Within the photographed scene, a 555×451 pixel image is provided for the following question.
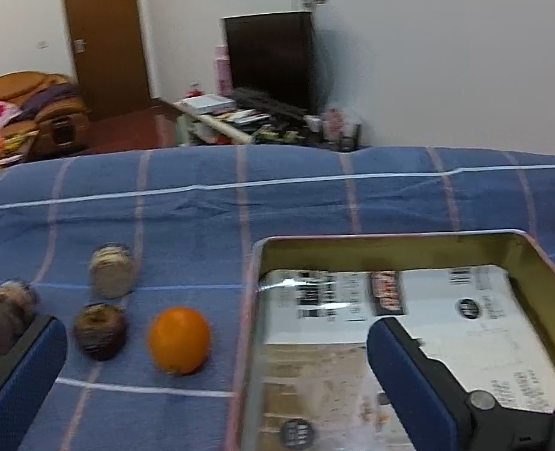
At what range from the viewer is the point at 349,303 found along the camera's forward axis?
24.3 centimetres

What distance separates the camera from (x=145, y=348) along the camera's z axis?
213 mm

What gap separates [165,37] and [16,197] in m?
3.604

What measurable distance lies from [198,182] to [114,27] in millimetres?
4226

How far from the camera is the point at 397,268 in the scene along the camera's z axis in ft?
0.838

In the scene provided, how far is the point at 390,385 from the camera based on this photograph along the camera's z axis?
0.095m

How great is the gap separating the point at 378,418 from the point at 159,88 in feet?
14.277

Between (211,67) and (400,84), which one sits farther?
(211,67)

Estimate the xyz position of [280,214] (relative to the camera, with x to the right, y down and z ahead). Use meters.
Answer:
(0.003, -0.009, 0.299)

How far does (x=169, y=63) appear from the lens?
338.8cm

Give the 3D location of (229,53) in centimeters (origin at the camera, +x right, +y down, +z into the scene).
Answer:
(-25.1, -98.2, 194.1)

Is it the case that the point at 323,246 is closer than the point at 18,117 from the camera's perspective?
Yes

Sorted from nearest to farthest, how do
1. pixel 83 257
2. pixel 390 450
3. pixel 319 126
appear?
pixel 390 450
pixel 83 257
pixel 319 126

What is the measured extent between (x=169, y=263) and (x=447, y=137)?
114.4 centimetres

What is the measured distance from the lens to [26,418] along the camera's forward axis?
0.216 ft

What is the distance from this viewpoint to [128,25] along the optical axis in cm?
354.3

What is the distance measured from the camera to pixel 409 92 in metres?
1.222

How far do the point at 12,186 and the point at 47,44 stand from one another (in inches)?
158.75

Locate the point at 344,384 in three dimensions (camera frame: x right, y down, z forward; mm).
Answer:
(40, 88, 192)

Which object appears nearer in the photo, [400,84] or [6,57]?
[400,84]

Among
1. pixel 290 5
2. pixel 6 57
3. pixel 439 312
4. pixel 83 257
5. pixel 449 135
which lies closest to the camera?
pixel 439 312

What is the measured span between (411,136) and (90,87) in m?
3.696

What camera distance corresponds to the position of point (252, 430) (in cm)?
16.5
